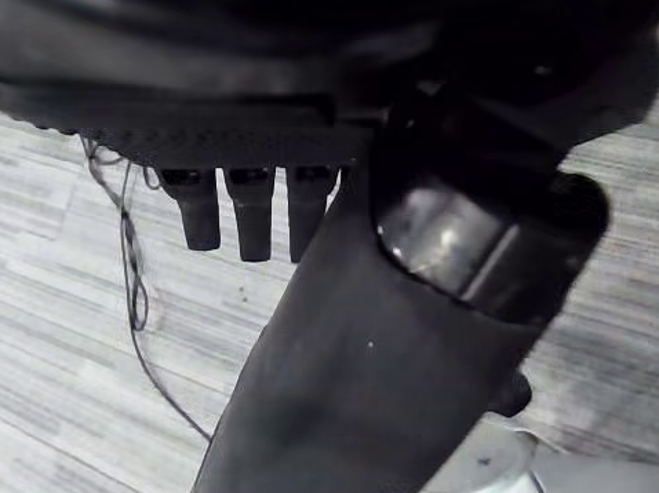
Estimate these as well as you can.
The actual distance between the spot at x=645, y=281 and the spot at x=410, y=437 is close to 64 centimeters.
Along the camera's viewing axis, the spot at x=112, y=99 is 5 centimeters out.
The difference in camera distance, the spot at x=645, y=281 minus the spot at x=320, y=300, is 50 centimeters.
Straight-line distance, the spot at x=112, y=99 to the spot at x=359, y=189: 4 centimeters.
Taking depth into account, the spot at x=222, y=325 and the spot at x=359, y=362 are 64 centimeters apart.
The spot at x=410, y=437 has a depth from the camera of 7 centimeters.
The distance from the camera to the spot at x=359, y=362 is 7 centimeters.
